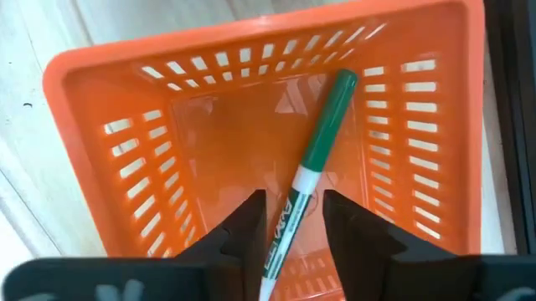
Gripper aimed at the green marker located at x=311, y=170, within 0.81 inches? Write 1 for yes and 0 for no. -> 1
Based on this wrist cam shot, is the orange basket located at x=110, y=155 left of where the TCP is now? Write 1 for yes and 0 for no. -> 1
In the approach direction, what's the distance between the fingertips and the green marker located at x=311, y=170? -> 2.0 centimeters
